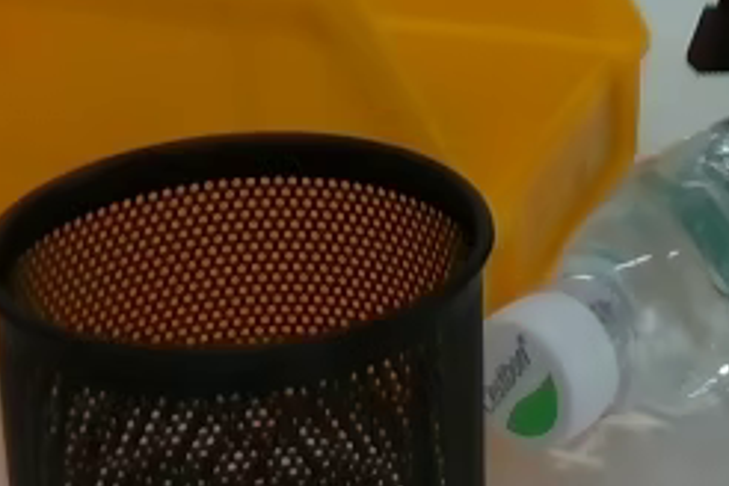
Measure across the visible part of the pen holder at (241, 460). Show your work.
Physical size ≈ 7.3 cm
Edges: (4, 428), (481, 428)
Size in pixels = 481 − 4 = 477 px
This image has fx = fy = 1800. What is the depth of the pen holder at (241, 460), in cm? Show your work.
Distance from the camera = focal length × physical size ÷ size in pixels = 1800 × 7.3 ÷ 477 = 27.5 cm
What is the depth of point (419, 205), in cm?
31.6
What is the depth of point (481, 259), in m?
0.288
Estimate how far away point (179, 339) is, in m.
0.324
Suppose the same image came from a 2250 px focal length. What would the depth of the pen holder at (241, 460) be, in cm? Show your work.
Distance from the camera = focal length × physical size ÷ size in pixels = 2250 × 7.3 ÷ 477 = 34.4 cm
